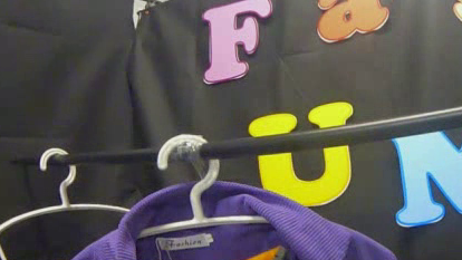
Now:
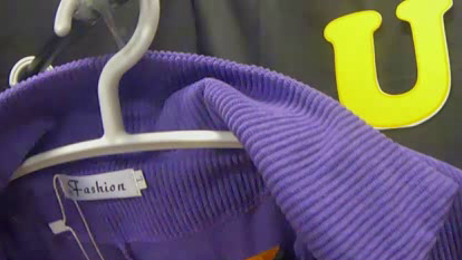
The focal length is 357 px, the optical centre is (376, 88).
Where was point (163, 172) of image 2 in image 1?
[222, 234]
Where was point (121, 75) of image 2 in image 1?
[201, 192]
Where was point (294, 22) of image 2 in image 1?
[222, 117]
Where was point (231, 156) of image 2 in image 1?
[259, 226]
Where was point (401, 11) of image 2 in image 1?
[312, 116]
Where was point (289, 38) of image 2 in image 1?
[218, 131]
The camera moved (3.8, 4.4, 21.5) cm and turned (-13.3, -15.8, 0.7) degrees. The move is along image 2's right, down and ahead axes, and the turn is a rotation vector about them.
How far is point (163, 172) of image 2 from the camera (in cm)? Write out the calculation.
Match in image 1: (222, 234)
Lens distortion: too large to triangulate
Depth ≈ 13.5 cm
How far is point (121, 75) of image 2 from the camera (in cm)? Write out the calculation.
Match in image 1: (201, 192)
Lens distortion: too large to triangulate
Depth ≈ 12.7 cm
